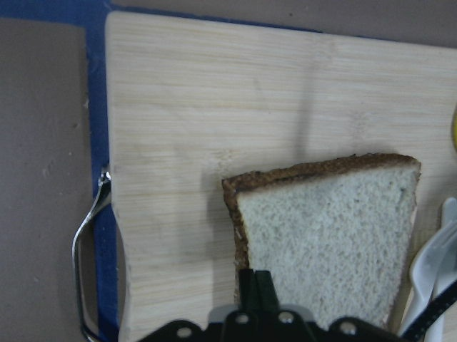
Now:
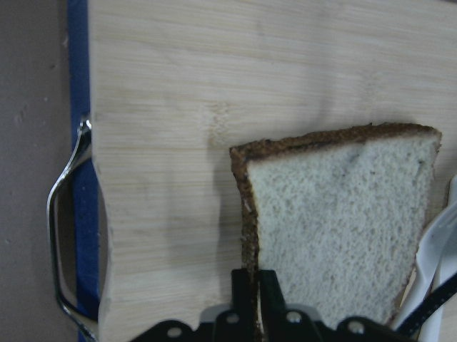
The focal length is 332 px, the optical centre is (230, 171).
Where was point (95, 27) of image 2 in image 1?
[113, 94]
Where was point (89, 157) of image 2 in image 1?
[109, 203]
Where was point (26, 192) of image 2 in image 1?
[53, 235]
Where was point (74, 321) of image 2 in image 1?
out of view
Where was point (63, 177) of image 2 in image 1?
[87, 221]
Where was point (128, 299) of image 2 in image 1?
[145, 328]
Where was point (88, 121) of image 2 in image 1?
[108, 173]
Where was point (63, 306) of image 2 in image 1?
[87, 336]
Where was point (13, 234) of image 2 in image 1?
[41, 272]
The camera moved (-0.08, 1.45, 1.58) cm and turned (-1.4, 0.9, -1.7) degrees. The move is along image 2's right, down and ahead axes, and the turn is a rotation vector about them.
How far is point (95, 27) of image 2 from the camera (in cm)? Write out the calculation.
Same point in image 1: (113, 94)
Lens distortion: small
With the camera's turn undone = (113, 94) rotated by (1.4, -0.9, 1.7) degrees = (109, 81)
Shift in y = 81 - 27 = 54 px
Pixels from centre = 81 - 171 = -90 px
Depth = (focal length · move down - pixels from centre · move ahead) / shift = (332 · 1.45 - (-90) · 1.58) / 54 = (481.4 - (-142.2)) / 54 = 623.6 / 54 = 11.5 cm
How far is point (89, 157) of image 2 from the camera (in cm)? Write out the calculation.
Same point in image 1: (109, 203)
Lens distortion: small
With the camera's turn undone = (109, 203) rotated by (1.4, -0.9, 1.7) degrees = (103, 191)
Shift in y = 191 - 157 = 34 px
Pixels from centre = 191 - 171 = 20 px
Depth = (focal length · move down - pixels from centre · move ahead) / shift = (332 · 1.45 - 20 · 1.58) / 34 = (481.4 - 31.6) / 34 = 449.8 / 34 = 13.2 cm
